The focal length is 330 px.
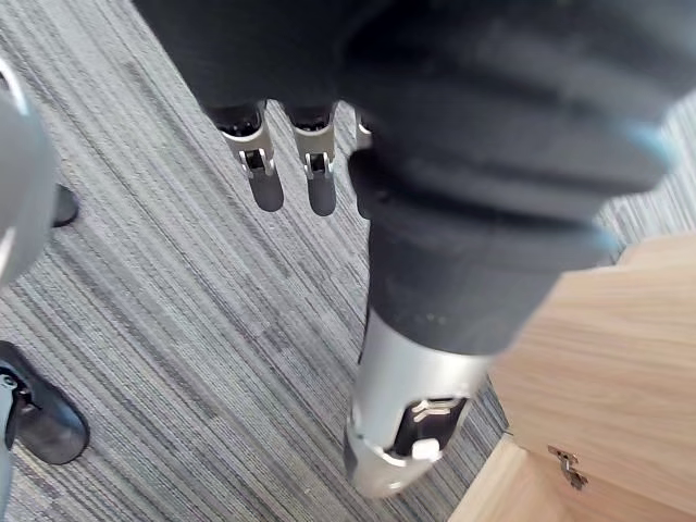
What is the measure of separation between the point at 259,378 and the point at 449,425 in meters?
0.54

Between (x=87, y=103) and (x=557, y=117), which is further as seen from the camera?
(x=87, y=103)

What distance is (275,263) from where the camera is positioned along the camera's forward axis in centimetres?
60.4

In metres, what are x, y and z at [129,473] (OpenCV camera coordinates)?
(-0.331, 0.296, 0.478)

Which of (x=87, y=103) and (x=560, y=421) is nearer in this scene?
(x=87, y=103)

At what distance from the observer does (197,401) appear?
1.724 feet

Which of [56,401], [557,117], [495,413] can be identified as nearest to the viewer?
[557,117]

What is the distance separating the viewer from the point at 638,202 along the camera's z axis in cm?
126.4

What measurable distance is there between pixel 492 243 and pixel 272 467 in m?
0.64

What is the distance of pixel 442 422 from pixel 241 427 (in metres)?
0.55

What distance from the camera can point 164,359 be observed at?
510 mm

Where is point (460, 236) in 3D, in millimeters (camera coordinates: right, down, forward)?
(19, -6, 62)

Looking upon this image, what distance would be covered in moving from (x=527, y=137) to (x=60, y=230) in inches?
24.07

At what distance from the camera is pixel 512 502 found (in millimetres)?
739

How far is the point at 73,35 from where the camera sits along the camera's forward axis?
49.2 cm

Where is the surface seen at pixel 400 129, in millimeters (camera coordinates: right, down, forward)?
(7, -24, 57)

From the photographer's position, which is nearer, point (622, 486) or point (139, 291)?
point (139, 291)

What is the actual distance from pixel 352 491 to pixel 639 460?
495 mm

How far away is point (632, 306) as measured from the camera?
44.8cm

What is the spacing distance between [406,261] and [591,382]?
2.100 ft

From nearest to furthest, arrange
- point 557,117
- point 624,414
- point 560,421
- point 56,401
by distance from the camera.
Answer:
point 557,117 < point 56,401 < point 624,414 < point 560,421

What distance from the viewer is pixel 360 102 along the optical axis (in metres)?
0.06

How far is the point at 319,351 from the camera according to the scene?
2.062 feet
